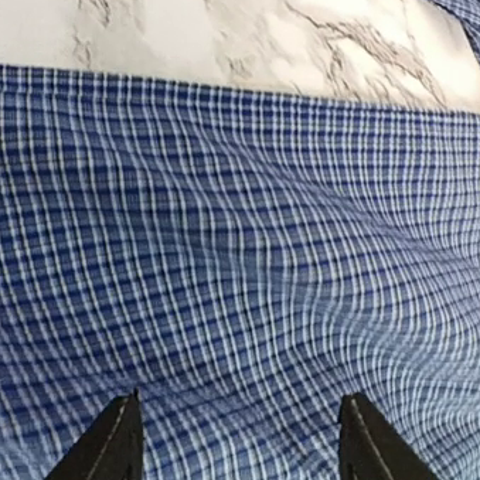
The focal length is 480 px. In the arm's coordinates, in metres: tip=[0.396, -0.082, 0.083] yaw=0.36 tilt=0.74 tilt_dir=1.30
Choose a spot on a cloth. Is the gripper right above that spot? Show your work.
Cloth: pixel (10, 245)
Going straight down, the gripper lands at: (154, 357)
Error right in the image ≈ -0.044 m
Error up in the image ≈ 0.036 m
Image right, in the arm's axes = (cos(yaw), sin(yaw)) = (cos(0.36), sin(0.36)) = (0.936, 0.352)
Image up, in the arm's axes = (-sin(yaw), cos(yaw)) = (-0.352, 0.936)
Move = error right × image right + error up × image up = -0.044 × (0.936, 0.352) + 0.036 × (-0.352, 0.936) = (-0.054, 0.018) m
Target = tip + move = (0.396, -0.082) + (-0.054, 0.018) = (0.342, -0.064) m
Length of the move = √((-0.054)² + 0.018²) = 0.057 m
Lined up (within 0.02 m)? 0.057 ≥ 0.02, so no
